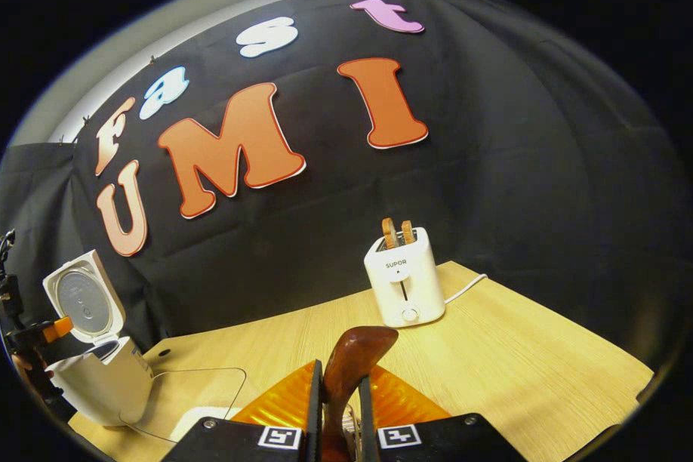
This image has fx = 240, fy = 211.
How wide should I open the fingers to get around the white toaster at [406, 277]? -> 5.1 in
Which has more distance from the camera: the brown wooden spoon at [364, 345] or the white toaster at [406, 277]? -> the white toaster
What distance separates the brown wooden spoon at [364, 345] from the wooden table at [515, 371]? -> 12.3 in
